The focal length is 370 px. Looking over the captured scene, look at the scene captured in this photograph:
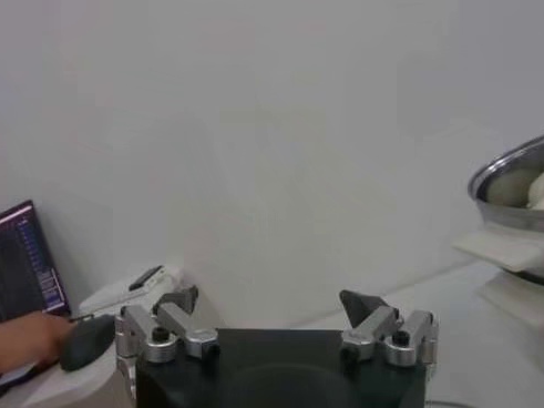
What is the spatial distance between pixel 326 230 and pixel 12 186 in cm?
64.7

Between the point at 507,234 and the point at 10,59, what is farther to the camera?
the point at 10,59

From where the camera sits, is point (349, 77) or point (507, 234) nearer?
point (507, 234)

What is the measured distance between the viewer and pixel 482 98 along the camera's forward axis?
638 mm

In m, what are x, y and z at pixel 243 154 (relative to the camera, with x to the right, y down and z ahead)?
(-0.055, -0.092, 0.685)

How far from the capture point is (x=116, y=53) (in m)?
0.663

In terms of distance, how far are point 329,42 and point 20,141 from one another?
0.629 metres

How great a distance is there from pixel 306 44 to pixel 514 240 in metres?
0.467

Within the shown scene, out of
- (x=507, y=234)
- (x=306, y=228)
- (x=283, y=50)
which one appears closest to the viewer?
(x=507, y=234)

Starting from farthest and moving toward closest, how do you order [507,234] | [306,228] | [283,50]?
[306,228] → [283,50] → [507,234]

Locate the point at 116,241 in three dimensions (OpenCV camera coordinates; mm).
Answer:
(-320, 76, 734)

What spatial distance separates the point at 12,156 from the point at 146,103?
30.8cm

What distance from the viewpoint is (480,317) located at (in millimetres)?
554

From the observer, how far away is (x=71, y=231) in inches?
29.00

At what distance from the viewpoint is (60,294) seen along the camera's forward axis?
2.342ft

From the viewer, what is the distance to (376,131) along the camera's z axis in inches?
26.10

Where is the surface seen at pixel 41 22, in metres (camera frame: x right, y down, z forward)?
(-0.433, -0.340, 0.660)

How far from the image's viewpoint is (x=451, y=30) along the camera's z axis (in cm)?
61.8

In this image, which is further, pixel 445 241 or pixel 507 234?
pixel 445 241

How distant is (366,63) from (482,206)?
365mm

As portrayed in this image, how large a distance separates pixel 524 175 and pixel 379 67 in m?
0.298

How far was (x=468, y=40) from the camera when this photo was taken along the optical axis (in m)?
0.619

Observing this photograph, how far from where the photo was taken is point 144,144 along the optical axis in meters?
0.692
